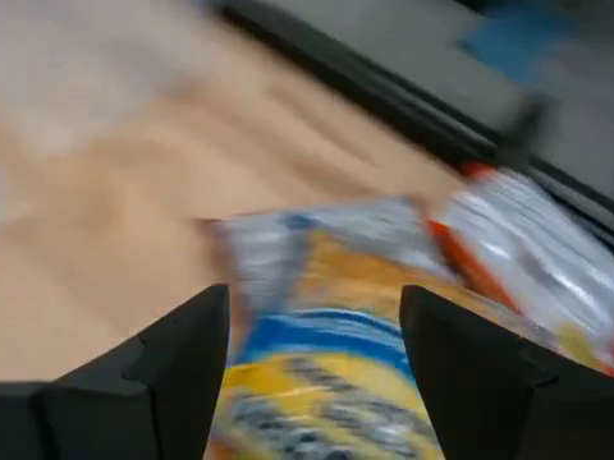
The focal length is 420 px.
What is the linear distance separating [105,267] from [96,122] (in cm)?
11.6

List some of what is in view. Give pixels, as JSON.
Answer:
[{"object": "blue-and-yellow packet", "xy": [310, 376]}]

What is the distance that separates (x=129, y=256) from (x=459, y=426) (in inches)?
7.90

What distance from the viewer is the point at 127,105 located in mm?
293

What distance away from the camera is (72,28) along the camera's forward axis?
0.327 m

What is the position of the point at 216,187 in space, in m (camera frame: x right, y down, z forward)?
(-0.060, -0.028, 0.270)

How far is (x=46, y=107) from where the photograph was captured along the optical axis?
276 mm

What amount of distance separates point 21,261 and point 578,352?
302mm

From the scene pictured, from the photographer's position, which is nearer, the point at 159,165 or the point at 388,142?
the point at 159,165

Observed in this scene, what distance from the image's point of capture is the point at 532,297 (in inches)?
9.26

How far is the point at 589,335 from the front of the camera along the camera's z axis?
9.09 inches

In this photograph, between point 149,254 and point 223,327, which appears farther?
point 149,254

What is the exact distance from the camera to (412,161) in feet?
1.052

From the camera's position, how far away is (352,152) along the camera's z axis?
31.3 cm

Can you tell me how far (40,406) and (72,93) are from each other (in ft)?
1.039

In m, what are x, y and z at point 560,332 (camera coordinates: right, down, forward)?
(0.135, 0.055, 0.229)

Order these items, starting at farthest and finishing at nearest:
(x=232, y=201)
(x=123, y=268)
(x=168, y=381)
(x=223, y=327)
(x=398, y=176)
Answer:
(x=398, y=176) → (x=232, y=201) → (x=123, y=268) → (x=223, y=327) → (x=168, y=381)

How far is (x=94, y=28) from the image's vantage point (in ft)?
1.090
